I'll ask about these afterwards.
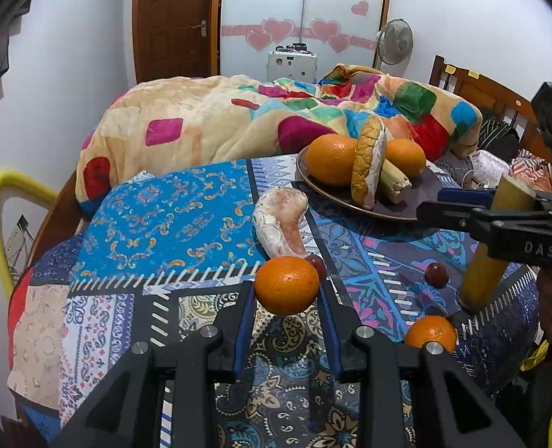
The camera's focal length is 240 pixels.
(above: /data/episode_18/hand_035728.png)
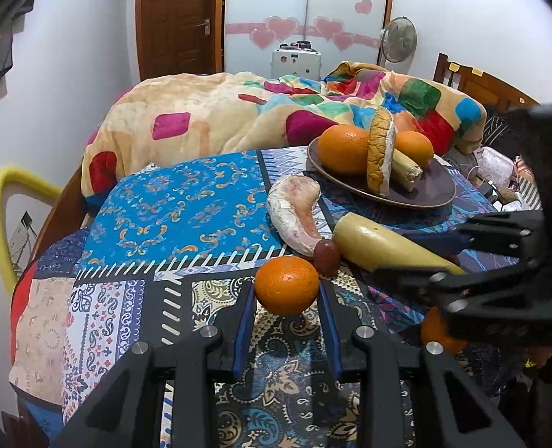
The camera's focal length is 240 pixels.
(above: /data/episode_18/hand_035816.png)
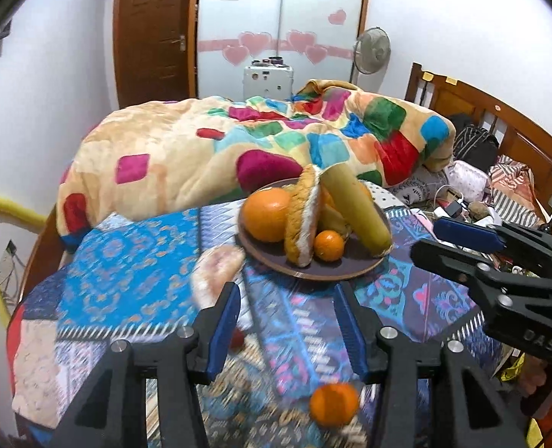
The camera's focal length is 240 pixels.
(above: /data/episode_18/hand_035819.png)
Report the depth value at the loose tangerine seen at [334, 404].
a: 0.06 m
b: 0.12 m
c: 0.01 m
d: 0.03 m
b: 0.12 m
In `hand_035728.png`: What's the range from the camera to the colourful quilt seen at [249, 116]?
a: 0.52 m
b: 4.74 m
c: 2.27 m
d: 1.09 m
a: 0.52 m
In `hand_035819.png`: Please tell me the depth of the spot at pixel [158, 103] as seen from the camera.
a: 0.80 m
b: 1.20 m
a: 0.80 m
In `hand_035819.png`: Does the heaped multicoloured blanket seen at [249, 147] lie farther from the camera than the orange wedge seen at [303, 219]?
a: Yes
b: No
a: Yes
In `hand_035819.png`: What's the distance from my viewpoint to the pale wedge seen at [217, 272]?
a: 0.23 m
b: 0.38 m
a: 0.23 m
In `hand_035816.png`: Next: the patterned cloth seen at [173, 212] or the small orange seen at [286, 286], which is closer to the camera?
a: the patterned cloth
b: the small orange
b: the small orange
